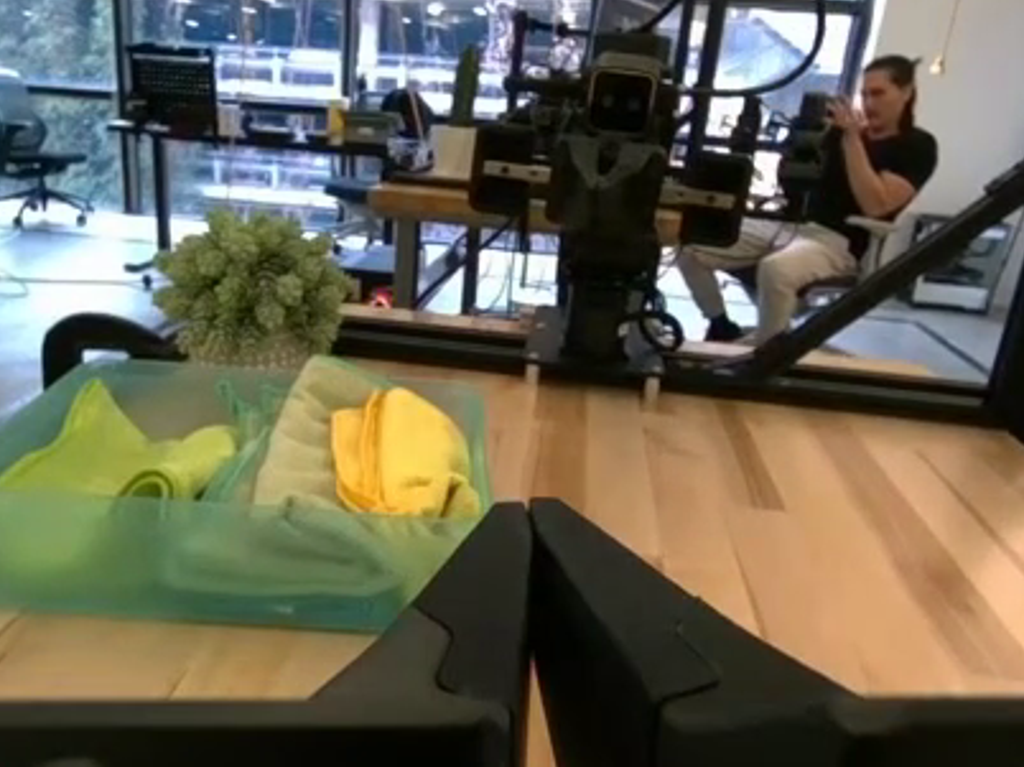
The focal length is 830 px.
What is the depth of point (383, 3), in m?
3.837
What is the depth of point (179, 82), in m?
3.642
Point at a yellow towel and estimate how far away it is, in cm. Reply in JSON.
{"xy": [396, 437], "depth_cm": 44.6}
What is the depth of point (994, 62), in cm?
366.4
